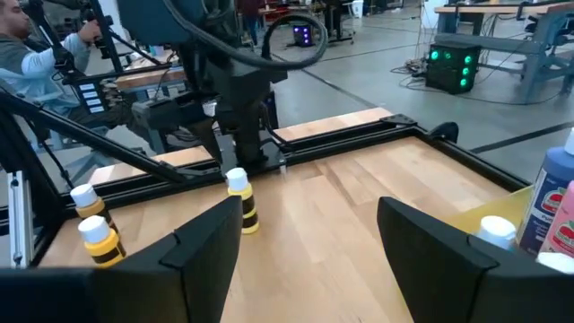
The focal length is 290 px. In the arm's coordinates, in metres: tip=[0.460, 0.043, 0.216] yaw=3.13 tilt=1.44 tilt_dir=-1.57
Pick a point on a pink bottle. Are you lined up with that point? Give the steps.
Pink bottle: at (559, 241)
Spot straight below the gripper: below the picture
Offset right in the picture: about 0.217 m
Offset up in the picture: about 0.106 m
Picture right, in the arm's axes = (cos(yaw), sin(yaw)) = (cos(3.13), sin(3.13)) = (-1.000, 0.012)
Picture up, in the arm's axes = (-sin(yaw), cos(yaw)) = (-0.012, -1.000)
Move = offset right * picture right + offset up * picture up = 0.217 * (-1.000, 0.012) + 0.106 * (-0.012, -1.000) = (-0.218, -0.103) m
Target = tip + move = (0.460, 0.043) + (-0.218, -0.103) = (0.242, -0.060) m
Distance to move = sqrt((-0.218)^2 + (-0.103)^2) = 0.241 m
Lined up (within 0.02 m)? 0.241 >= 0.02, so no
